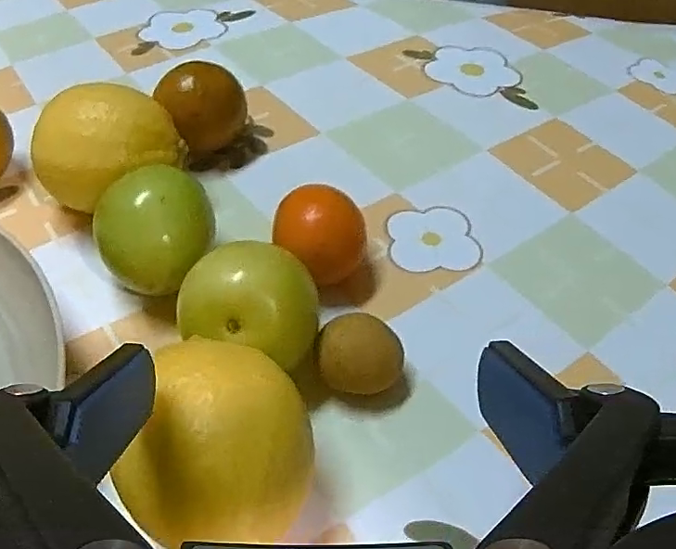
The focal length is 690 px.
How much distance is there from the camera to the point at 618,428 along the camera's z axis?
0.09 m

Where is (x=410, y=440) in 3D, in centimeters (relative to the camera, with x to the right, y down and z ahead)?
(2.4, 5.5, 22.3)

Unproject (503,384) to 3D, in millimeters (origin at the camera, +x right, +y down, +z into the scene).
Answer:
(29, 20, 119)

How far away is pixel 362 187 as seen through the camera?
0.31 m

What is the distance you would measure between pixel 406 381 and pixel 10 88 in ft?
0.93

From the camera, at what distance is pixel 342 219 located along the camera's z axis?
0.820 feet

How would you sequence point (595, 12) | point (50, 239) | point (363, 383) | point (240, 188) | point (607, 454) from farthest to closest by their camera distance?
point (595, 12)
point (240, 188)
point (50, 239)
point (363, 383)
point (607, 454)

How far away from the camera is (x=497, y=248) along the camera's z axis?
11.15 inches

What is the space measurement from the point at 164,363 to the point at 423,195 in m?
0.16

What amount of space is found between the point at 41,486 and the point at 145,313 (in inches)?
7.53

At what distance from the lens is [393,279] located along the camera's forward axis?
10.68 inches

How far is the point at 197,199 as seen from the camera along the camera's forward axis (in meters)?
0.25

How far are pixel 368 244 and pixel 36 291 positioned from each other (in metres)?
0.13

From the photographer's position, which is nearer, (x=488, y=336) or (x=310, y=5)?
(x=488, y=336)

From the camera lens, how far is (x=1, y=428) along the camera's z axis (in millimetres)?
80

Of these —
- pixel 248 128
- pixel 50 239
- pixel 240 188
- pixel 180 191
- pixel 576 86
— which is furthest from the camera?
pixel 576 86

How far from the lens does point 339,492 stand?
0.691ft

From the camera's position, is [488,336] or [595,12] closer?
[488,336]

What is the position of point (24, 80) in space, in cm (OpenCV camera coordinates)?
(-18.4, -11.0, 36.5)

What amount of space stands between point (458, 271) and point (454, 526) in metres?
0.11

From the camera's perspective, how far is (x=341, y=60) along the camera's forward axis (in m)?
0.38

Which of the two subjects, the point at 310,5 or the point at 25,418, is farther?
the point at 310,5

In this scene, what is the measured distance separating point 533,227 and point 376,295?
0.08m
